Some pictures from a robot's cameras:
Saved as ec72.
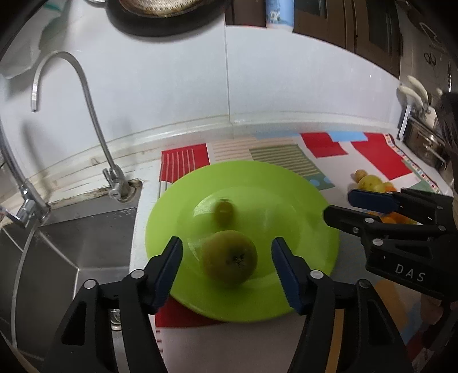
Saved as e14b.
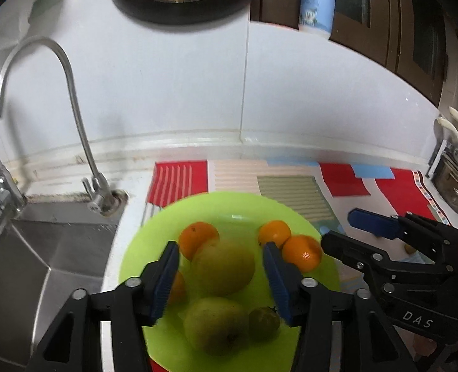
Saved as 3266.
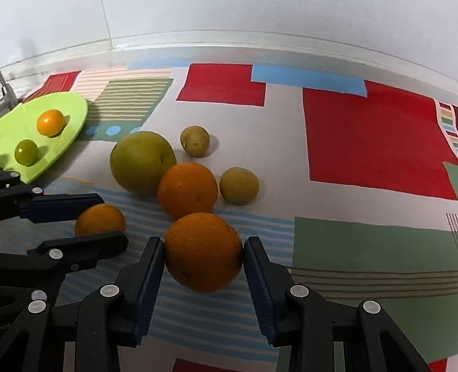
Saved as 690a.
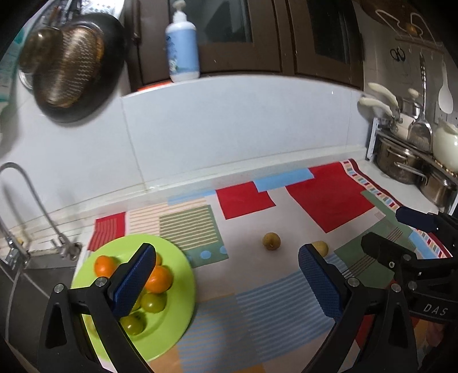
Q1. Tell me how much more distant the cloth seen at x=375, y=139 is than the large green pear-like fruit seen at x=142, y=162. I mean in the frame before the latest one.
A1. 0.071 meters

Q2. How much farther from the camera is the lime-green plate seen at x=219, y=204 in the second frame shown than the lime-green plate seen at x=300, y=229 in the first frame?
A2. 0.054 meters

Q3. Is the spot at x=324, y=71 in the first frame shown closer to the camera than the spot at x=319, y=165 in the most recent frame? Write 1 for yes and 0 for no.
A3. 1

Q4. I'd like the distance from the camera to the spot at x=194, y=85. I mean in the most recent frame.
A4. 0.277 meters

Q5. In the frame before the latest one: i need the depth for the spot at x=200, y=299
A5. 0.141 meters

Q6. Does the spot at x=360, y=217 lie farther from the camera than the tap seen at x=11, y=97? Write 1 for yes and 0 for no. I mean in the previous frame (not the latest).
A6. 0

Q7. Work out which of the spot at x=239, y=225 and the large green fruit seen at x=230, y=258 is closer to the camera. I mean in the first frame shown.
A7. the large green fruit seen at x=230, y=258

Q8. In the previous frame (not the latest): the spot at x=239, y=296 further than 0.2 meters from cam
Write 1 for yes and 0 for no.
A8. 0

